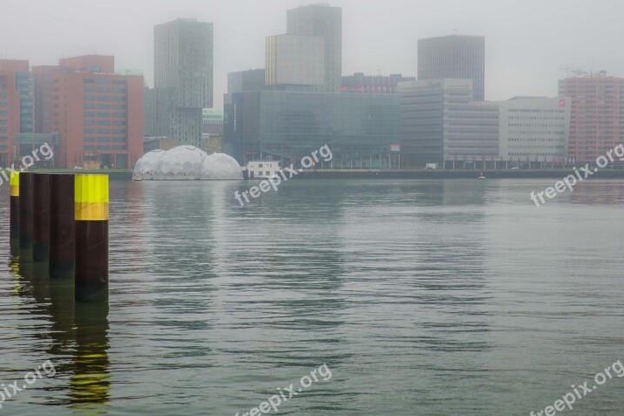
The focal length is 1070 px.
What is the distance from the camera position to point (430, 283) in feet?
102

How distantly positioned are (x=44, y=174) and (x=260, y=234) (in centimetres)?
2288

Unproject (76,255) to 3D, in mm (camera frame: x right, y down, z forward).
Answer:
(-5235, 1057, 23787)

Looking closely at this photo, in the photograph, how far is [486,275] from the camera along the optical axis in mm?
33471

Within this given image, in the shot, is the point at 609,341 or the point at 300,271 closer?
the point at 609,341

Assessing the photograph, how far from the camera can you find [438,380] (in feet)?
54.6

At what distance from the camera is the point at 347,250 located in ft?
146

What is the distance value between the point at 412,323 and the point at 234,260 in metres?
17.4

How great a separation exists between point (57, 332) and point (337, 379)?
697cm

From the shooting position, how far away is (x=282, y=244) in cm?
4768

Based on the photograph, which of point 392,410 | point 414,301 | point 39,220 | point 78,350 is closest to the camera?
point 392,410

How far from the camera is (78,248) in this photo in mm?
23584

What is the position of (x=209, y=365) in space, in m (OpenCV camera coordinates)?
(-1.69, 2.61, 17.76)

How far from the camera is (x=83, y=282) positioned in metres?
24.2

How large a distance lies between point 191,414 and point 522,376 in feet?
18.3

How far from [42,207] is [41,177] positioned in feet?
5.08

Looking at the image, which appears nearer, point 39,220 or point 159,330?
point 159,330

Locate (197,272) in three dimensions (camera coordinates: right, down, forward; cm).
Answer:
(-369, 207, 3461)

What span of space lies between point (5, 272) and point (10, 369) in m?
17.2

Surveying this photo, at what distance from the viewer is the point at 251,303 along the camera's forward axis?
85.9 feet

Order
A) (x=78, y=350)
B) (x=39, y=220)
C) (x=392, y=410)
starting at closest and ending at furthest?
1. (x=392, y=410)
2. (x=78, y=350)
3. (x=39, y=220)

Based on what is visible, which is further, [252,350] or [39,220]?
[39,220]

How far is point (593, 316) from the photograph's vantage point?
23773 millimetres
